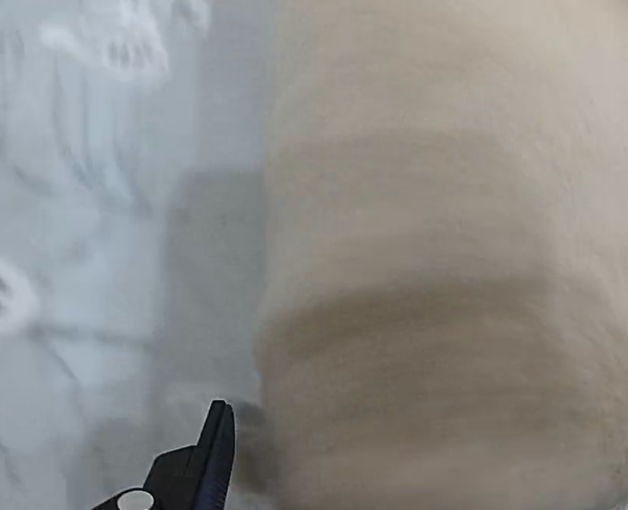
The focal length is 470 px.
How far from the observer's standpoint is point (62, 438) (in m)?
0.112

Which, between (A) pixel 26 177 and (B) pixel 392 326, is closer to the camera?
(B) pixel 392 326

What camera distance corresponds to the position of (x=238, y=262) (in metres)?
0.153

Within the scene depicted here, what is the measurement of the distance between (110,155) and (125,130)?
0.040 feet

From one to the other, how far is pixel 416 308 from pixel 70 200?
0.383 ft

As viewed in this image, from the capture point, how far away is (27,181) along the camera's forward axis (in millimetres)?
138

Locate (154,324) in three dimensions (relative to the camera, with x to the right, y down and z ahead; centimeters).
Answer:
(-4.8, 2.0, 13.5)

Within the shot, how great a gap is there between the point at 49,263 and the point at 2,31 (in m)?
0.116

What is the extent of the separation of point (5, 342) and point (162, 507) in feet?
0.258

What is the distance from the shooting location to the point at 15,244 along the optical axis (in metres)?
0.129

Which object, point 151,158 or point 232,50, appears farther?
point 232,50

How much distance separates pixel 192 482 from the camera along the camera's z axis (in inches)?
3.21

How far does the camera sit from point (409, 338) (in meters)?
0.085

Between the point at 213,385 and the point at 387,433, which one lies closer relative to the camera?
the point at 387,433

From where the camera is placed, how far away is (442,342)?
0.272 ft

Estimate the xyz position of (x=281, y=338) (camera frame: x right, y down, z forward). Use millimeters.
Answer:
(-7, 17, 96)

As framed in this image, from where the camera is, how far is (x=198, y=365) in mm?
135

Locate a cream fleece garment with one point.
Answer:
[504,221]
